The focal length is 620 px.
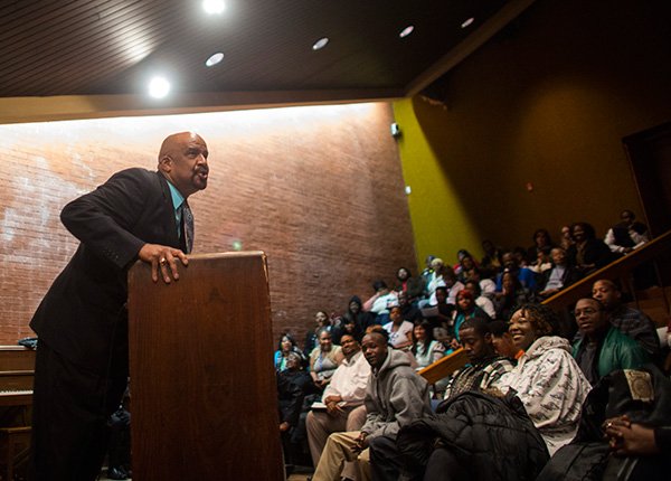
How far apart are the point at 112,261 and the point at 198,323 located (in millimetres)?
310

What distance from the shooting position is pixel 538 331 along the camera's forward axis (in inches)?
134

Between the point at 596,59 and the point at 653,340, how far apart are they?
669cm

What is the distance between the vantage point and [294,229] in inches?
376

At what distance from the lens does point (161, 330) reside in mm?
1453

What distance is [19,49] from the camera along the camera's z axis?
5.19 meters

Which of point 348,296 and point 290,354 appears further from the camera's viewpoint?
point 348,296

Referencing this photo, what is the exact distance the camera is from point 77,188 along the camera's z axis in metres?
7.19

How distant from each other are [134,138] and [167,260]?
689 cm

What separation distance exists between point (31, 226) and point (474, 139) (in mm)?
7278

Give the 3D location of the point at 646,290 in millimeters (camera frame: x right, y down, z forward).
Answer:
(3152, 504, 6254)

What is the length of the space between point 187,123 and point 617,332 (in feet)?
21.5

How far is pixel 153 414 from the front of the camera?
1.40 meters

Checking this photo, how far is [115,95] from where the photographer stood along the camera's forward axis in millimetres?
6621

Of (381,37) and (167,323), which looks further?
(381,37)

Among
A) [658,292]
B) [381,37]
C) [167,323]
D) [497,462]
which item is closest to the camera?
[167,323]

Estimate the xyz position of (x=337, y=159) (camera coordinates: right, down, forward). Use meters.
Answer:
(0.03, -1.41, 10.74)

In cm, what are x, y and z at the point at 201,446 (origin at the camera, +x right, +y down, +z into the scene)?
(-30, 46, 139)

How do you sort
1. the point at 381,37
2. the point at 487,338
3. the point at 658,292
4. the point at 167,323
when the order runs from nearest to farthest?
the point at 167,323, the point at 487,338, the point at 658,292, the point at 381,37

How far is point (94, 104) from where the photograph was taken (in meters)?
6.47

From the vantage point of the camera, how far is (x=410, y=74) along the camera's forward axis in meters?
10.0

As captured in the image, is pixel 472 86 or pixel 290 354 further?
pixel 472 86

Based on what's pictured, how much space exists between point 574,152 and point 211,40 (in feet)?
19.5
